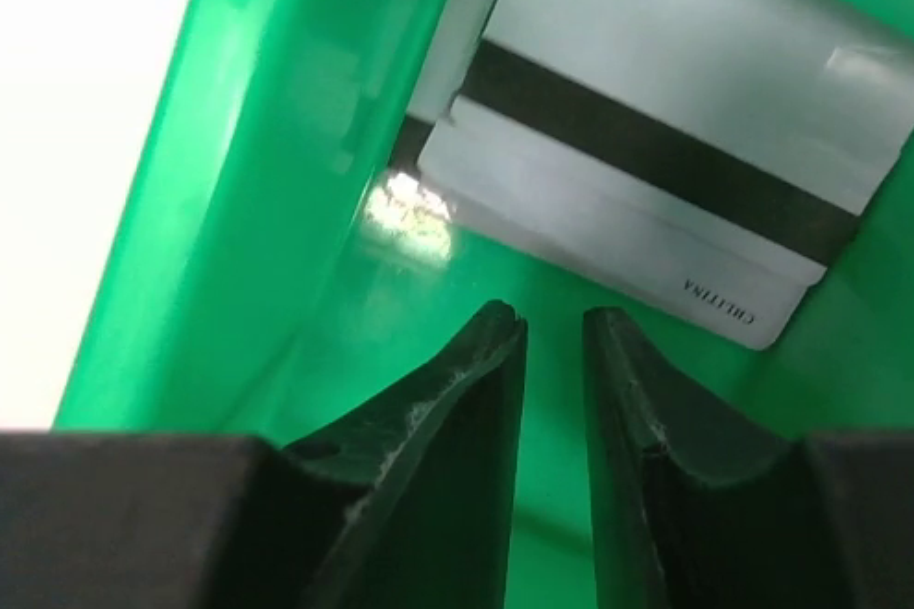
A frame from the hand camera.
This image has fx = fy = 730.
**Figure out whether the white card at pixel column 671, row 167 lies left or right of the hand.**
Right.

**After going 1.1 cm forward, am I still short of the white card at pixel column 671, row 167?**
Yes.

